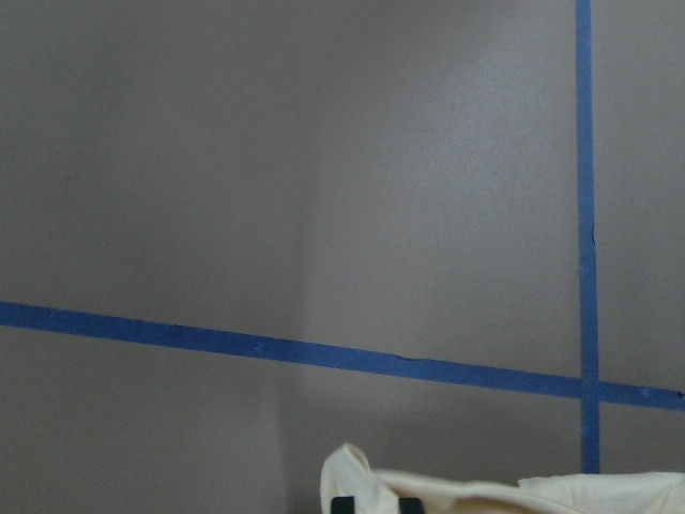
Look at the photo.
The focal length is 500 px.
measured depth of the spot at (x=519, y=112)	11.0 inches
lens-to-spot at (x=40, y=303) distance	8.5 inches
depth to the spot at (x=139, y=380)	8.5 inches
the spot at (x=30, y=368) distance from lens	8.3 inches
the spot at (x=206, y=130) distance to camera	9.7 inches
